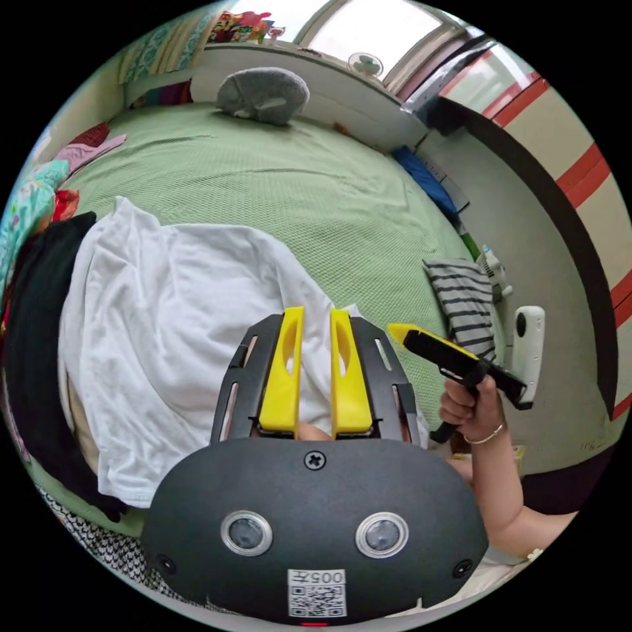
Between pixel (251, 283) and pixel (384, 318), the greater distance from the camera belongs to pixel (384, 318).
Between pixel (401, 309) and pixel (441, 199), the greater distance from the camera belongs to pixel (441, 199).
Between pixel (435, 424) and pixel (189, 228), the greater distance from the camera belongs to pixel (435, 424).
Along the camera's viewing axis, pixel (407, 459) is 45 millimeters out.
